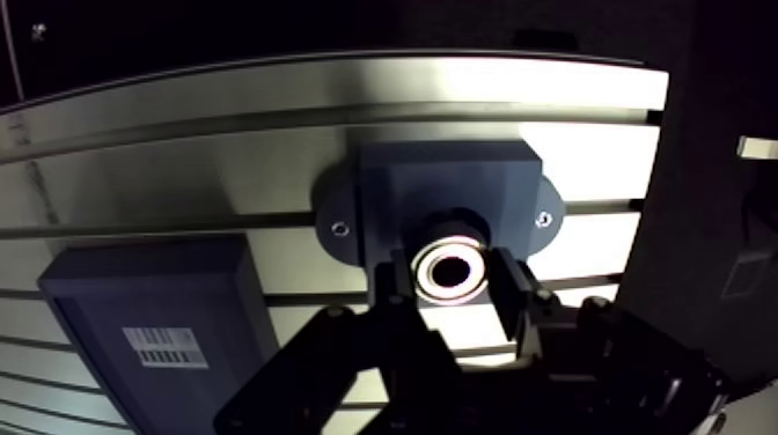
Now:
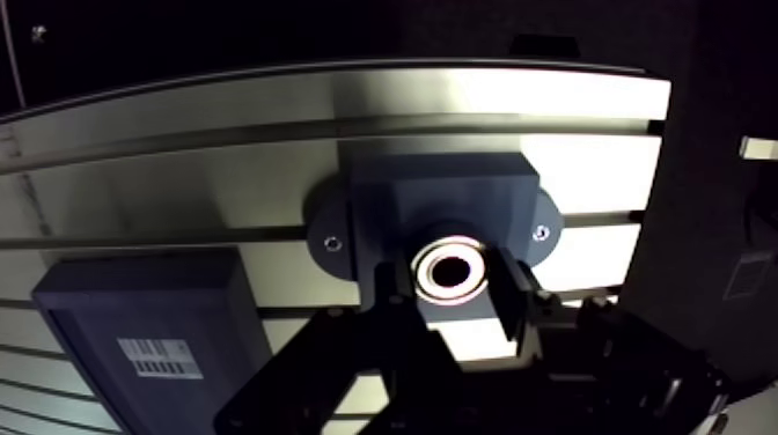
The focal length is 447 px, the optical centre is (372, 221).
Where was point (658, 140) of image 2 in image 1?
[656, 130]
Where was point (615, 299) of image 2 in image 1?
[614, 289]
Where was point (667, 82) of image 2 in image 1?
[665, 73]
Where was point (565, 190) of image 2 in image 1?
[568, 176]
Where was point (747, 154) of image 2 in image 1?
[744, 153]
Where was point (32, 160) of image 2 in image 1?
[38, 148]
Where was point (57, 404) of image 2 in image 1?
[59, 397]
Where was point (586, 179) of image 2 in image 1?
[587, 167]
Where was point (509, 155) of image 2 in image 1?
[513, 143]
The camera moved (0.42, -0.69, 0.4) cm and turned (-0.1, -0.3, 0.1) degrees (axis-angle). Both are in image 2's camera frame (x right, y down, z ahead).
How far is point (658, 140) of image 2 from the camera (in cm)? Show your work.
Match in image 1: (656, 130)
Lens distortion: too large to triangulate
Estimated depth ≈ 18.3 cm
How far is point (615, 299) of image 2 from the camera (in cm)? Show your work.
Match in image 1: (614, 289)
Lens distortion: too large to triangulate
Estimated depth ≈ 23.6 cm
